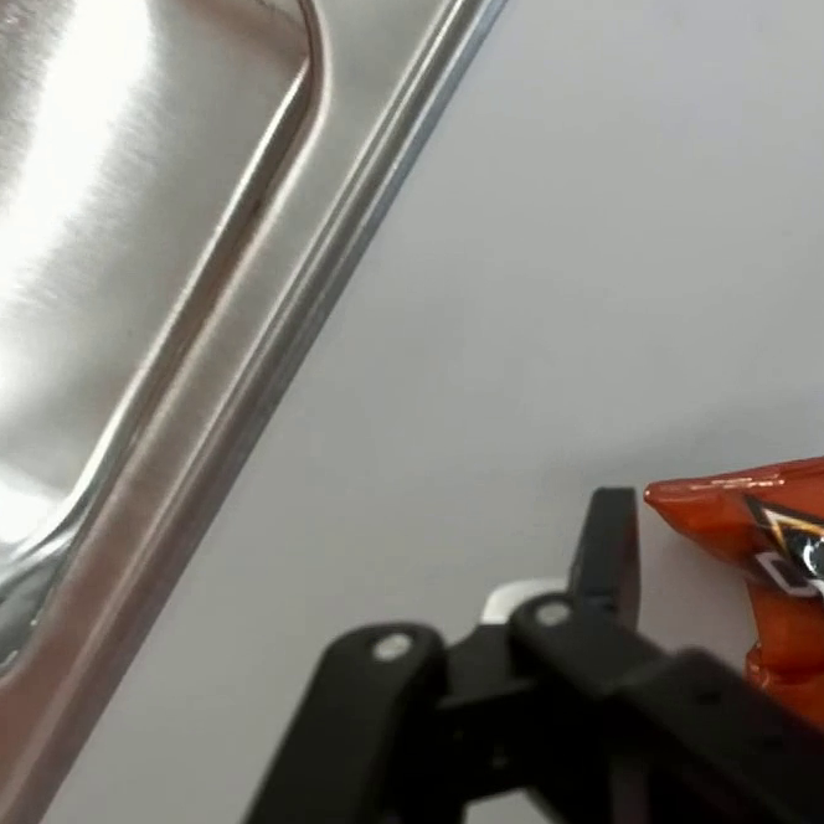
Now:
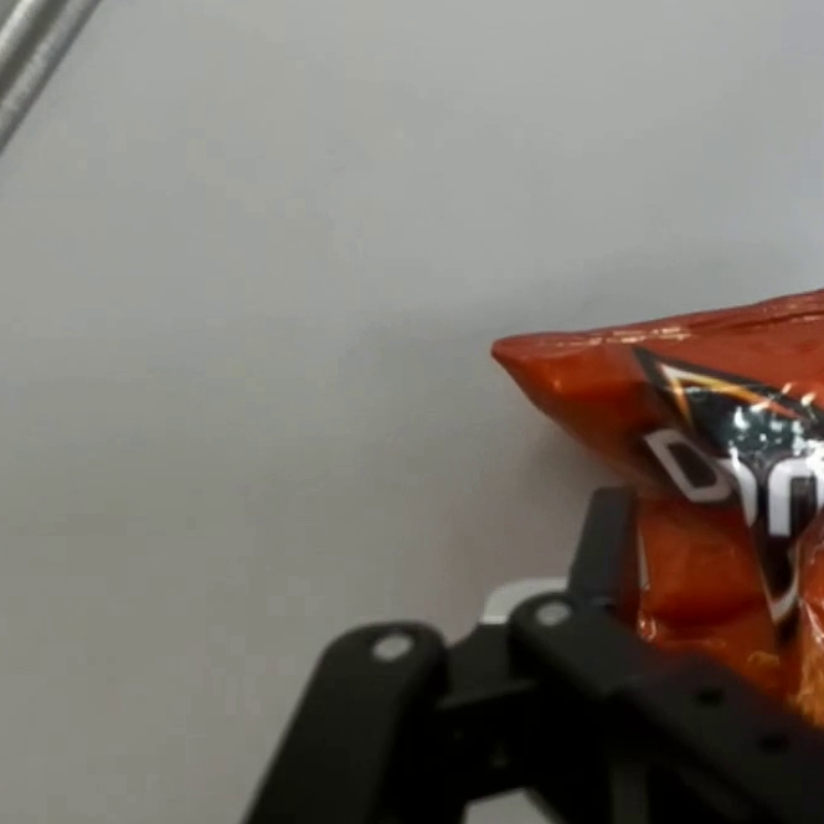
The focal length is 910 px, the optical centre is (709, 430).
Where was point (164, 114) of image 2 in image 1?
[407, 331]
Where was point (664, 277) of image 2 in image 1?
[760, 416]
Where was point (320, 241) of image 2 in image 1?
[514, 408]
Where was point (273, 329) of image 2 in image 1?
[483, 471]
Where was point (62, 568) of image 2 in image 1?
hidden
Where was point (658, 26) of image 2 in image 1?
[749, 240]
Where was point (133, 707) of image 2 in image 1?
hidden
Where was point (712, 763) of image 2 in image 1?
on the gripper
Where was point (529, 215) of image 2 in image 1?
[660, 380]
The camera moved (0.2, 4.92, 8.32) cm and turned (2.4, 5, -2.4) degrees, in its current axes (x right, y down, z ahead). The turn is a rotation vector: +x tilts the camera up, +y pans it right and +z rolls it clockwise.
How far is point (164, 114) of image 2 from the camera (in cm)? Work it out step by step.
In image 1: (407, 331)
Lens distortion: small
With the camera's turn undone = (407, 331) rotated by (-2.4, -5, 2.4) degrees = (321, 352)
Disparity in y = 352 - 114 = 238 px
Pixels from centre = 352 - 430 = -78 px
Depth = (focal length * move down - pixels from centre * move ahead) / disparity = (910 * 4.92 - (-78) * 8.32) / 238 = (4477.2 - (-648.96)) / 238 = 5126.16 / 238 = 21.5 cm
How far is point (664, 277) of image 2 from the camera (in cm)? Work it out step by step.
In image 1: (760, 416)
Lens distortion: small
With the camera's turn undone = (760, 416) rotated by (-2.4, -5, 2.4) degrees = (680, 455)
Disparity in y = 455 - 277 = 178 px
Pixels from centre = 455 - 430 = 25 px
Depth = (focal length * move down - pixels from centre * move ahead) / disparity = (910 * 4.92 - 25 * 8.32) / 178 = (4477.2 - 208) / 178 = 4269.2 / 178 = 24.0 cm
